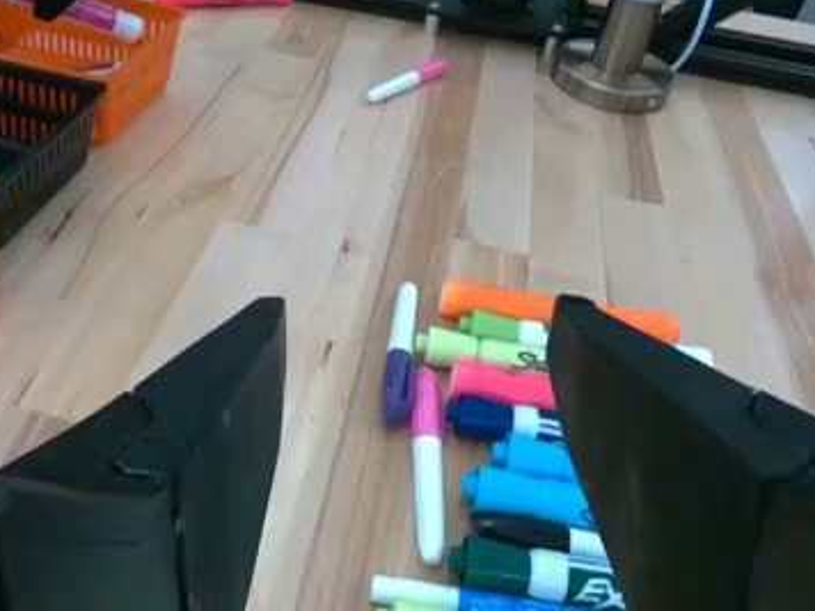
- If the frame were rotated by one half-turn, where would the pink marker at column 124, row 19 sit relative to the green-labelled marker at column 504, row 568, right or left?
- right
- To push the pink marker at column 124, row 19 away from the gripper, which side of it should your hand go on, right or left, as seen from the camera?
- right
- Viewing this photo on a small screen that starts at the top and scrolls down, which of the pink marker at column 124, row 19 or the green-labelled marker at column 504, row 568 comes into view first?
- the pink marker
